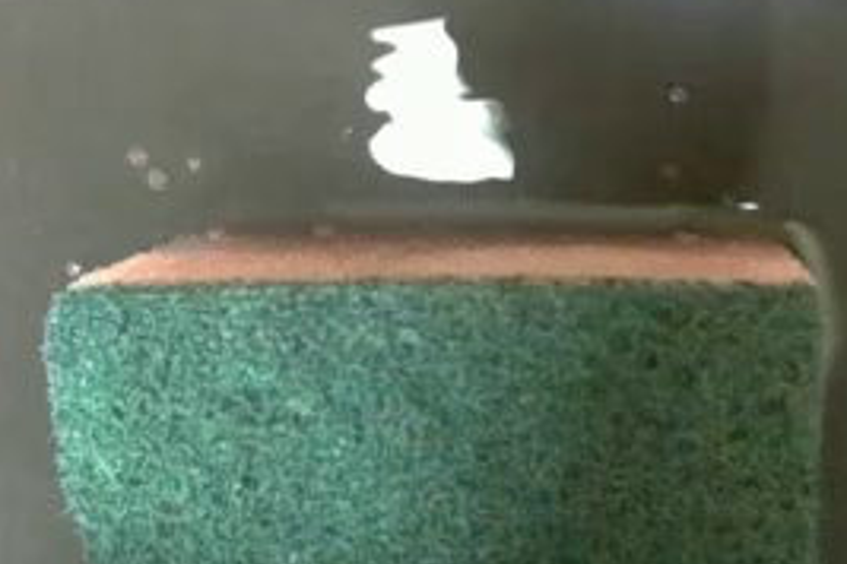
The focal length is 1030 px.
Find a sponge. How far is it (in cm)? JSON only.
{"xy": [436, 451], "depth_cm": 7.1}
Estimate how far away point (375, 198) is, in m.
0.098
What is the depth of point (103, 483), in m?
0.075
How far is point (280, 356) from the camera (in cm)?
7.1
